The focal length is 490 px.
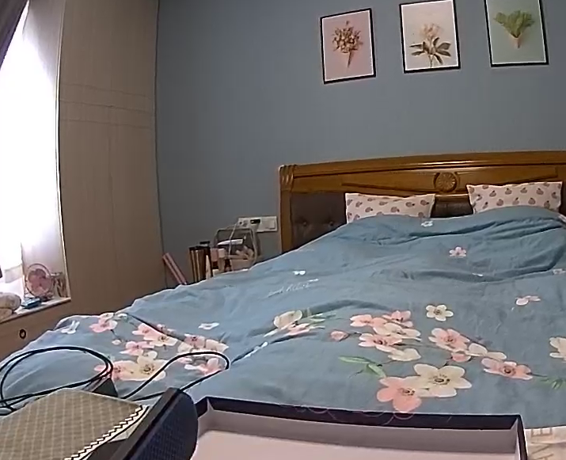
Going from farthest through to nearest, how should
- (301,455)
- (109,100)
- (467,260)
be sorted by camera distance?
(109,100), (467,260), (301,455)

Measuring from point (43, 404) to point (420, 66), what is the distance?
2.349 meters

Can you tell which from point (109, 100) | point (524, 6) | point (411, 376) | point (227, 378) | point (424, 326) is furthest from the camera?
point (109, 100)

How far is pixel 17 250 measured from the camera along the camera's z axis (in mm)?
2560

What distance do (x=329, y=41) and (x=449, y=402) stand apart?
2.374 meters

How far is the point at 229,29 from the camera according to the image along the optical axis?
113.20 inches

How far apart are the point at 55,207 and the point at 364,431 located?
2483mm

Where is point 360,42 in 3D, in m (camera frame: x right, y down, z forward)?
(0.387, -1.030, 2.504)

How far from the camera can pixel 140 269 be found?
302.0cm

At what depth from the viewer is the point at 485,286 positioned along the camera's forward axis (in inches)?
50.29

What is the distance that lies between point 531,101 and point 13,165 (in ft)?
9.343

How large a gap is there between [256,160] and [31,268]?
58.17 inches

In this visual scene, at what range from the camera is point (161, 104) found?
315.4 cm

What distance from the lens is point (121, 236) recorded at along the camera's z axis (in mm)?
2882

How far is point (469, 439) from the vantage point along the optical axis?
35.6 centimetres

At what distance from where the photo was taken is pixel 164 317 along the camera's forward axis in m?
1.289

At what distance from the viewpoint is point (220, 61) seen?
291.8 centimetres

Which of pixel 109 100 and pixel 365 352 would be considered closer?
pixel 365 352

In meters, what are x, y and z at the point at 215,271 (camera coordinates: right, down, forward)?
(-0.381, 0.230, 2.711)

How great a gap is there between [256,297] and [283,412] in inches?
35.99

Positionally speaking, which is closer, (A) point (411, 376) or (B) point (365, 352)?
(A) point (411, 376)

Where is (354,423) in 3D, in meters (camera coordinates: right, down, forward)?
(0.058, 0.170, 0.400)

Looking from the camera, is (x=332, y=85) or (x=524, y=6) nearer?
(x=524, y=6)
